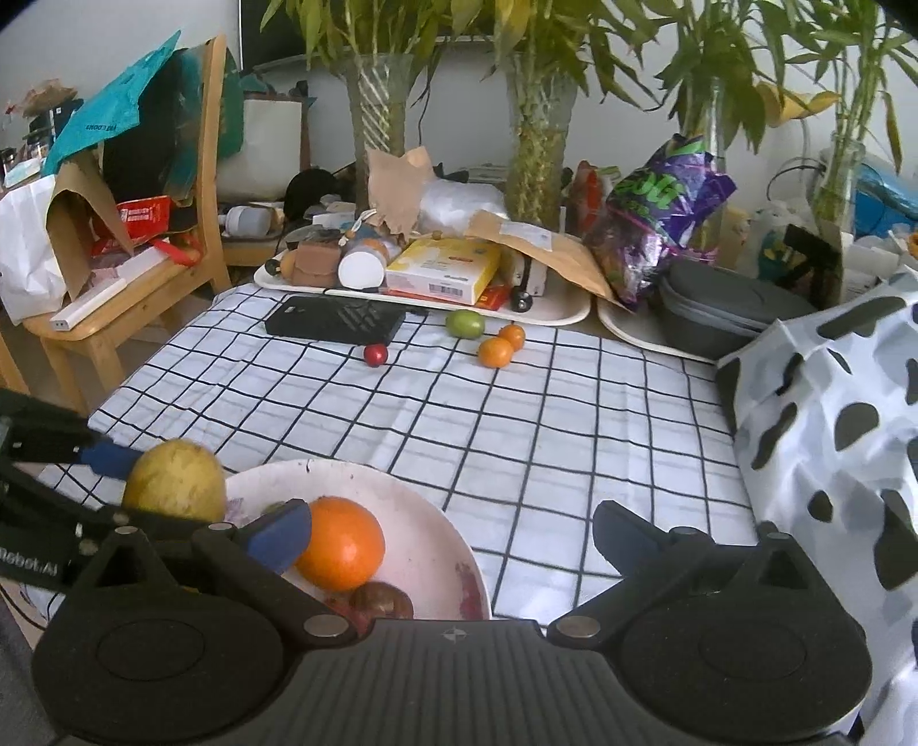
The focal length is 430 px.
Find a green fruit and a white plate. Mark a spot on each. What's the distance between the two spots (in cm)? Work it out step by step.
Green fruit: at (466, 325), depth ≈ 41.6 cm
White plate: at (428, 560), depth ≈ 22.9 cm
Difference across the image ≈ 16.5 cm
Depth difference = 41.6 − 22.9 = 18.7 cm
Straight-line distance = √(difference across the image² + depth difference²) = √(16.5² + 18.7²) = 24.9 cm
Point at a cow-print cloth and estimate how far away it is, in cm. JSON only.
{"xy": [820, 397], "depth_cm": 24.9}
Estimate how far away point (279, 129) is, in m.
0.83
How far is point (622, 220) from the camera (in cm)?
42.6
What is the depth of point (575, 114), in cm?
82.8
